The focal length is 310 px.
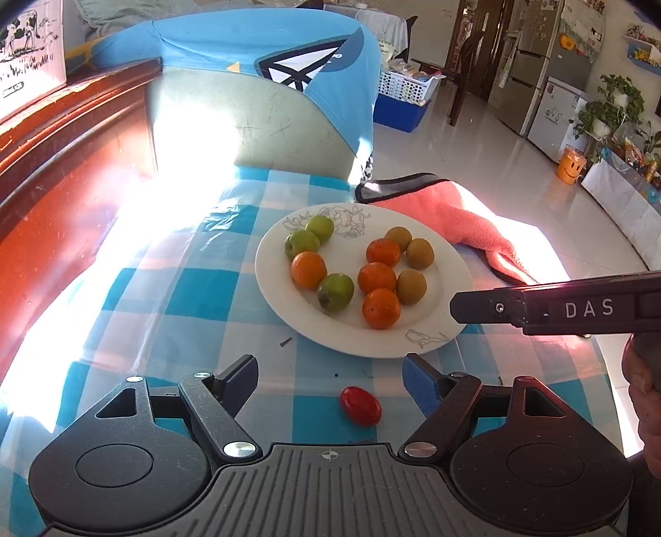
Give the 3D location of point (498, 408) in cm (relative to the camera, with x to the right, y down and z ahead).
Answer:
(5.2, 3.8, 7.9)

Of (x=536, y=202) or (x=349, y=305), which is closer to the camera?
(x=349, y=305)

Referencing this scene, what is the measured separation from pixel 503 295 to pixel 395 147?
151.0 centimetres

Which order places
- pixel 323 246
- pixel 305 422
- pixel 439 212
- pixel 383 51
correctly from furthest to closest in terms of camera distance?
pixel 383 51 > pixel 439 212 > pixel 323 246 > pixel 305 422

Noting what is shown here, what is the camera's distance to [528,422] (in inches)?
2.38

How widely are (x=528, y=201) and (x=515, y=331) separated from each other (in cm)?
148.5

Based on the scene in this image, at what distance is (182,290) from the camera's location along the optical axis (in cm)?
24.9

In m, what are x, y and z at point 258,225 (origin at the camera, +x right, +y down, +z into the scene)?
(-0.080, -0.065, 0.326)

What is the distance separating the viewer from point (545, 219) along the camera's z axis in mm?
1282

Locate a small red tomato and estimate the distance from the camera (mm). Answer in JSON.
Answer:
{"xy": [360, 405], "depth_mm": 186}

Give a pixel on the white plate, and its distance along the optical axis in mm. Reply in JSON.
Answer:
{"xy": [450, 264], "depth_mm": 299}

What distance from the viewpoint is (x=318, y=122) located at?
0.363 m

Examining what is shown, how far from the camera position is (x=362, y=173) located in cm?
44.4

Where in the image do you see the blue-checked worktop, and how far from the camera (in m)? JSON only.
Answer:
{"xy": [198, 298], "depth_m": 0.246}

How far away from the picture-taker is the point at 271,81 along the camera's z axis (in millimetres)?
321

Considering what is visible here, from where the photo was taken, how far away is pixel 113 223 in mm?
303

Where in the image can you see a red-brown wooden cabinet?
[62,165]

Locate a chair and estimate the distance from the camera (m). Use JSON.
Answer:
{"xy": [264, 123], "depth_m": 0.365}

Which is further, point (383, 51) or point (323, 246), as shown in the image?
point (383, 51)

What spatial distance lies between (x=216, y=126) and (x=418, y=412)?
415mm

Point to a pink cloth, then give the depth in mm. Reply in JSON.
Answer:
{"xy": [454, 215], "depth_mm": 354}

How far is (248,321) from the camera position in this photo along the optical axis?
0.778 feet

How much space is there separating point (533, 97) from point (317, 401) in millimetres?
3264
